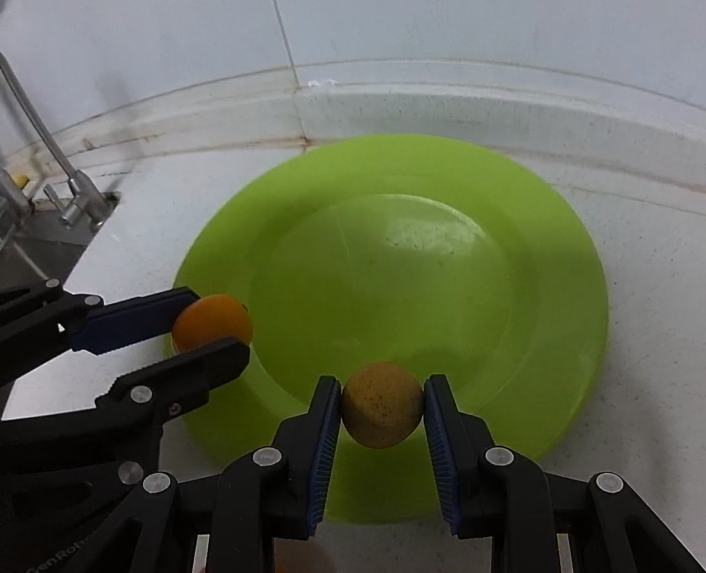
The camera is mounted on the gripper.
Operator: I need to know: is the spot at 320,210 over 480 millimetres from the camera?
Robot: no
Operator: Tell me how far it is between the spot at 414,269 and the spot at 271,250.
Robot: roughly 81 millimetres
Operator: From where the camera is, is the spot at 271,250 the more distant one compared to the spot at 419,308?
Robot: yes
Operator: Let me know the depth of the spot at 684,237.
Robot: roughly 164 millimetres
Operator: Distance of the spot at 462,401 from the lens?
Robot: roughly 140 millimetres
Operator: Where along the depth axis is the spot at 414,269, counting from the camera?
Robot: roughly 183 millimetres
Operator: How much distance separates the camera from the spot at 271,228?
Robot: roughly 213 millimetres
